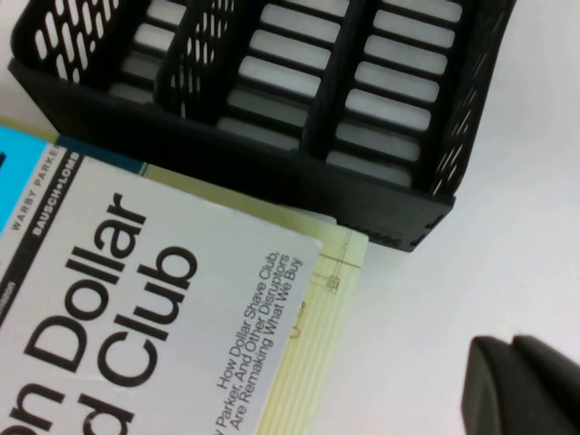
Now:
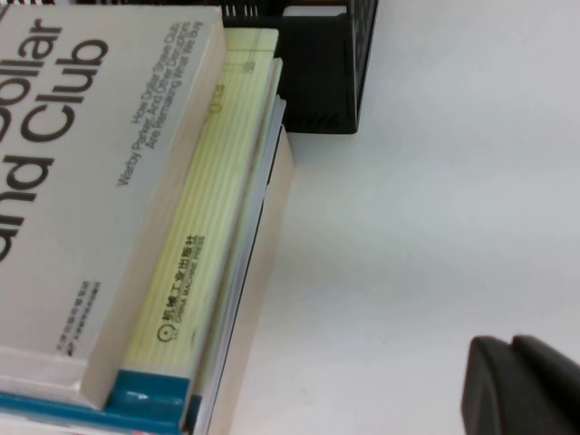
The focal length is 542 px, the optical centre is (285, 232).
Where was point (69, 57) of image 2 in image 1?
[153, 266]
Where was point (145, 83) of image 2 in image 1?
[235, 333]
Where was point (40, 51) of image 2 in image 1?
[120, 246]
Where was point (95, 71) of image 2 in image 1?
[182, 296]
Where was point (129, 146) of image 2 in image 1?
[213, 417]
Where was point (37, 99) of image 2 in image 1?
[116, 320]
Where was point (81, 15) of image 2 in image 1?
[166, 202]
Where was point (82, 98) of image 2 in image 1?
[166, 334]
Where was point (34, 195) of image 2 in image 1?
out of view
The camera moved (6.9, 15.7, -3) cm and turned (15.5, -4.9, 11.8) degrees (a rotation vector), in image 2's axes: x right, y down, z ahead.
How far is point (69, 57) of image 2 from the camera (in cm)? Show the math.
Same point in image 1: (153, 266)
Lens distortion: small
With the camera's turn undone = (153, 266) rotated by (-15.5, 4.9, -11.8) degrees = (220, 440)
Disparity in y = 440 - 57 = 383 px
Pixels from centre = 440 - 232 = 208 px
Depth = (focal length * move down - pixels from centre * move ahead) / disparity = (542 * 15.7 - 208 * (-3)) / 383 = (8509.4 - (-624)) / 383 = 9133.4 / 383 = 23.8 cm
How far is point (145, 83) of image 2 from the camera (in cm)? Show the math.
Same point in image 1: (235, 333)
Lens distortion: small
With the camera's turn undone = (235, 333) rotated by (-15.5, 4.9, -11.8) degrees = (319, 500)
Disparity in y = 500 - 83 = 417 px
Pixels from centre = 500 - 232 = 268 px
Depth = (focal length * move down - pixels from centre * move ahead) / disparity = (542 * 15.7 - 268 * (-3)) / 417 = (8509.4 - (-804)) / 417 = 9313.4 / 417 = 22.3 cm
